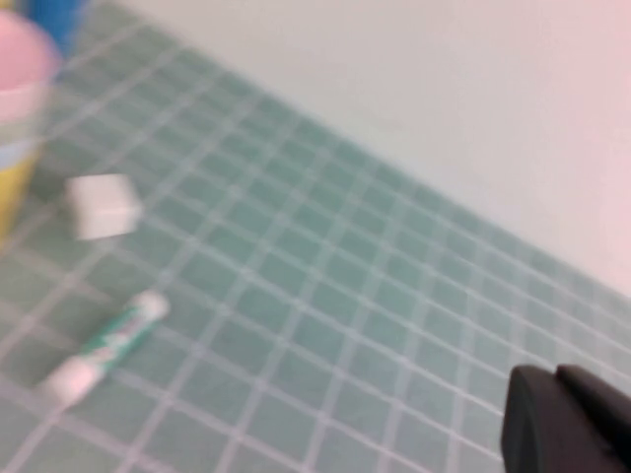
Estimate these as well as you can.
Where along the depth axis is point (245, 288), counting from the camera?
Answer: Maybe 44.9 centimeters.
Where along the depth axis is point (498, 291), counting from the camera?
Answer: Maybe 57.8 centimeters.
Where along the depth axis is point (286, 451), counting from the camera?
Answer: Maybe 36.9 centimeters.
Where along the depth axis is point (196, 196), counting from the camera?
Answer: Maybe 49.6 centimeters.
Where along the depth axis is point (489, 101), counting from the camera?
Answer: Maybe 58.6 centimeters.
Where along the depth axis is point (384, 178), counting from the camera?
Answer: Maybe 63.3 centimeters.
